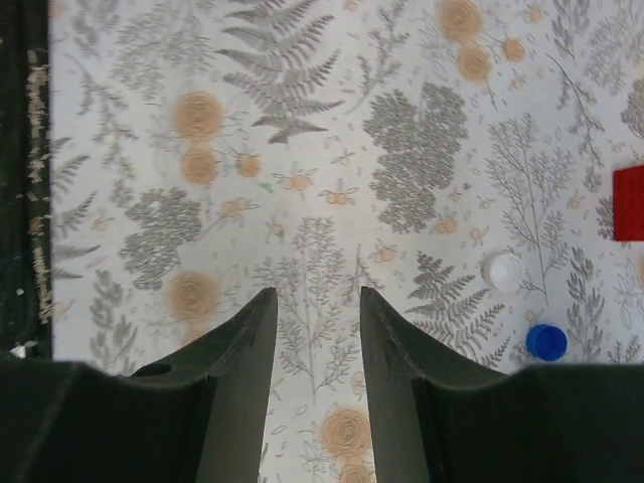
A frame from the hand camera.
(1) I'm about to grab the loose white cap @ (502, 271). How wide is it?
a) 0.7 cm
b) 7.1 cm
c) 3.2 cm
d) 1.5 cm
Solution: c
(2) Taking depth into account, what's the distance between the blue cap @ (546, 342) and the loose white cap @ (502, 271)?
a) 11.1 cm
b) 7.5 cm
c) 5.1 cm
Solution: b
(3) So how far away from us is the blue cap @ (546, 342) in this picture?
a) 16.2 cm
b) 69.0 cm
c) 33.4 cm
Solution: c
